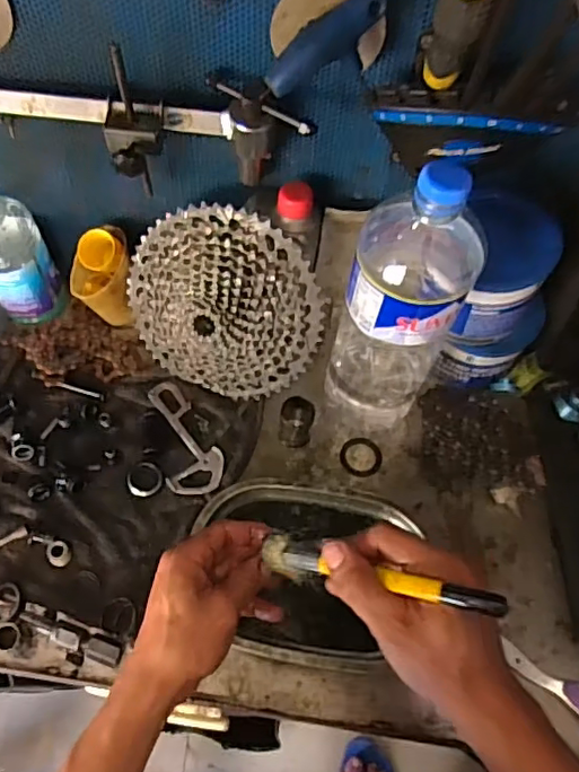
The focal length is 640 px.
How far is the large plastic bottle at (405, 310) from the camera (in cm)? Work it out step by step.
Endpoints: (462, 164), (340, 408)
Actual span ≈ 22.5 cm
Span in the image = √((462 - 340)² + (408 - 164)²) = 273 px
Depth = focal length · actual span / span in the image = 640 · 22.5 / 273 = 52.7 cm
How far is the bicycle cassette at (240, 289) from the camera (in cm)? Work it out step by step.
Endpoints: (127, 302), (329, 301)
Actual span ≈ 19.2 cm
Span in the image = √((329 - 127)² + (302 - 301)²) = 202 px
Depth = focal length · actual span / span in the image = 640 · 19.2 / 202 = 60.8 cm
